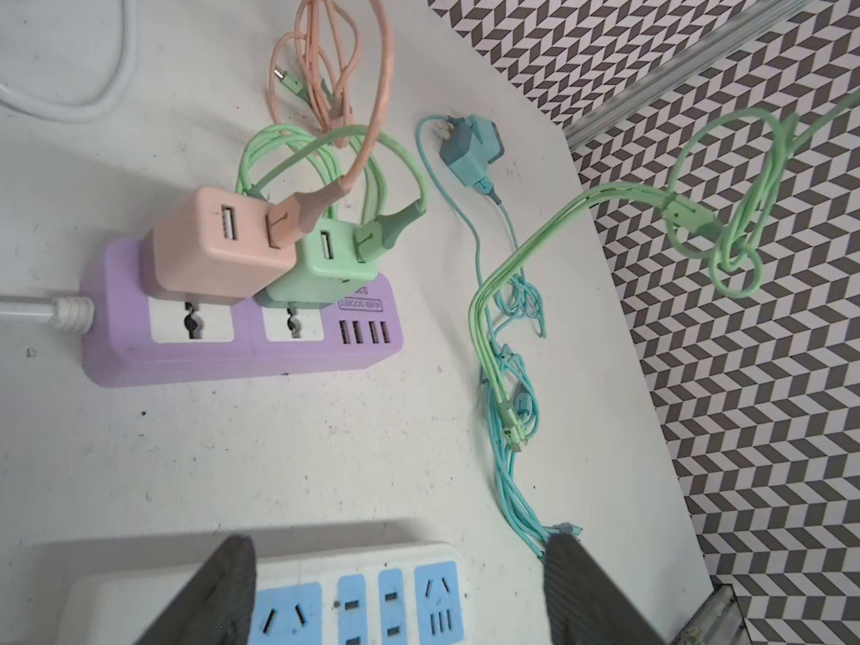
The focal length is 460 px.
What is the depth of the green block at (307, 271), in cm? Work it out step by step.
Physical size ≈ 5.1 cm
Edges: (258, 301), (354, 244)
Apparent size = √((354 - 258)² + (301 - 244)²) = 112 px
Depth = focal length · physical size / apparent size = 460 · 5.1 / 112 = 20.9 cm
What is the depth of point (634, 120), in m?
0.85
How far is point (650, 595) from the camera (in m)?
0.47
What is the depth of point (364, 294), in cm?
27.5
